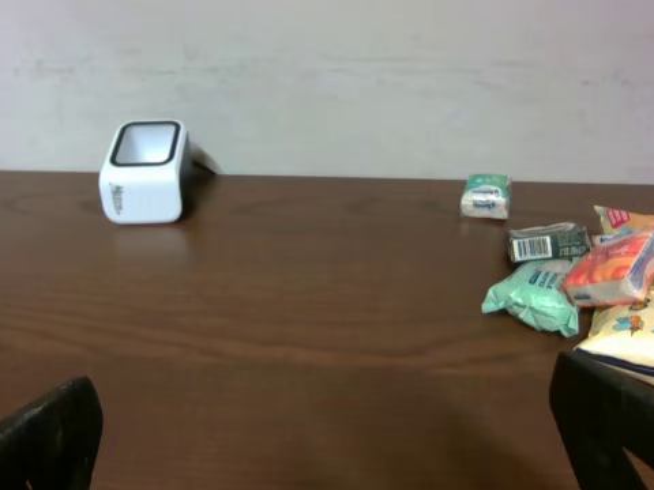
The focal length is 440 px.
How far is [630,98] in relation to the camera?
539 mm

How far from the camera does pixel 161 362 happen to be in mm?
322

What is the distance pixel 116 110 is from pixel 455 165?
0.461 m

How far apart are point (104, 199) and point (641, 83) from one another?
630 mm

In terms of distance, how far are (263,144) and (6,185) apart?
36.0cm

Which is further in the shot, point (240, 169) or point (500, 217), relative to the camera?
point (240, 169)

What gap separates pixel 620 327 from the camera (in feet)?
1.015

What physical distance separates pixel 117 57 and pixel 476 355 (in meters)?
0.539

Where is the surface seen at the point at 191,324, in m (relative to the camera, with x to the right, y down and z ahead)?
(-0.111, 0.065, 0.357)

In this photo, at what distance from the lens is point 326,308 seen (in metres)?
0.375

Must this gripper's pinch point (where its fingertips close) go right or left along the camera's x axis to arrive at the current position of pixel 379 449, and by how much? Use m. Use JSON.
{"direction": "right", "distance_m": 0.035}

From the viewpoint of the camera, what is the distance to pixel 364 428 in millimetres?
278

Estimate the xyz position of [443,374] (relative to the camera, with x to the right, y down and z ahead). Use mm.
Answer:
(82, 92, 315)

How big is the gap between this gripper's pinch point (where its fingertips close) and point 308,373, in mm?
228

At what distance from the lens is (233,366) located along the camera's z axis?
1.046 ft

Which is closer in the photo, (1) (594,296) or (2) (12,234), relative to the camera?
(1) (594,296)

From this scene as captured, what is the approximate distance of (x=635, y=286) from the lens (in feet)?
1.062

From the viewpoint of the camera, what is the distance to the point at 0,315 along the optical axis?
1.186 ft

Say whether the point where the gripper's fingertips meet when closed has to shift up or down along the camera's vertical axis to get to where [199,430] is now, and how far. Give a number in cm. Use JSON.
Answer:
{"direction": "down", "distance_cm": 8.2}

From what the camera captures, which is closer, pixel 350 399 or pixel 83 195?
pixel 350 399

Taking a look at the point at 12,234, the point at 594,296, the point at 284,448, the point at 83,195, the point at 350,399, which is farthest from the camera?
the point at 83,195

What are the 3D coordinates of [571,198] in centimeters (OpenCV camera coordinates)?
(30.3, -5.8, 55.6)

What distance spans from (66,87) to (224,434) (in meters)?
0.528

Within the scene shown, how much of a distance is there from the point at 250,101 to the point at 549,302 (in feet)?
1.375

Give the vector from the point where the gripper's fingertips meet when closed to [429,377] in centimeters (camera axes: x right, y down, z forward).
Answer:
(7.5, 5.9, 21.8)

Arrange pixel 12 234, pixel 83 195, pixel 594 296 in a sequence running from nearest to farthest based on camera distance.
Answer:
1. pixel 594 296
2. pixel 12 234
3. pixel 83 195

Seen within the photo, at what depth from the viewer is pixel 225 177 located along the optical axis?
2.009 feet
